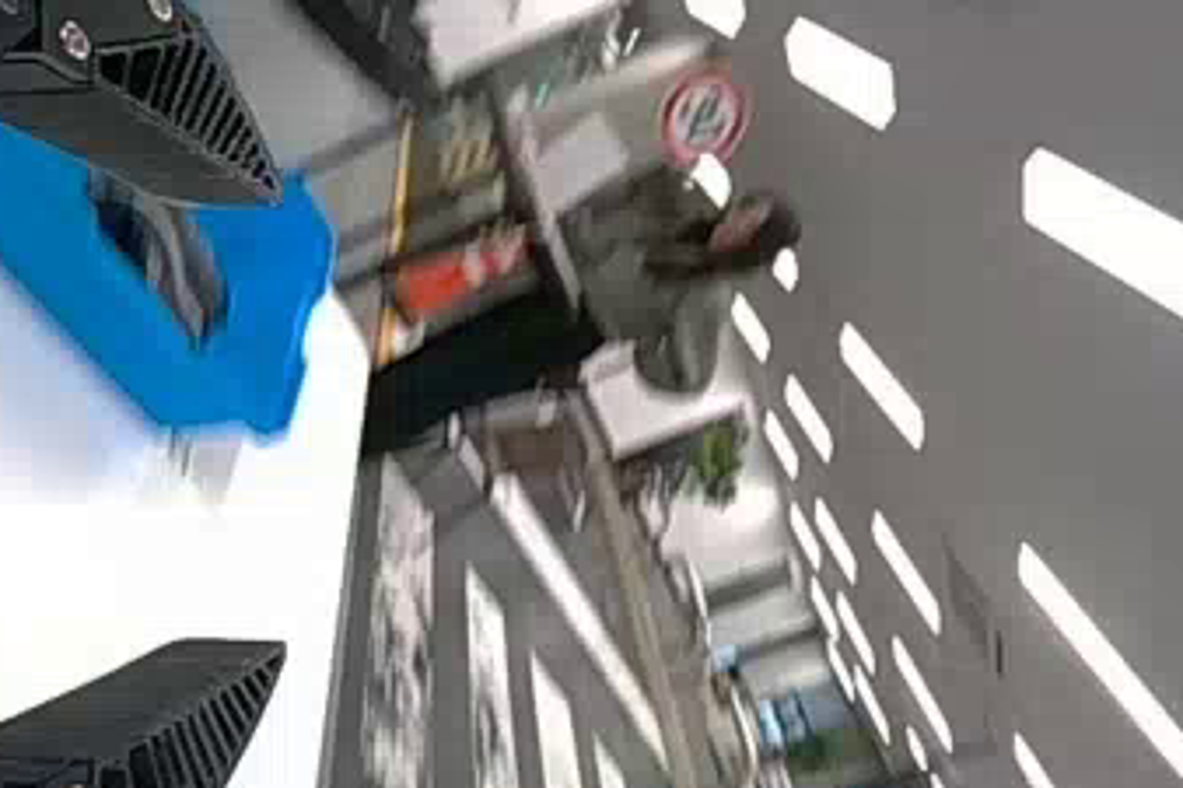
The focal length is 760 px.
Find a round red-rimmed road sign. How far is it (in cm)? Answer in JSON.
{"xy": [705, 103], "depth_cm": 359.2}
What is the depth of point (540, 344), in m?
2.070
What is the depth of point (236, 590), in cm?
49.7
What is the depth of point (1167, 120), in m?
2.294
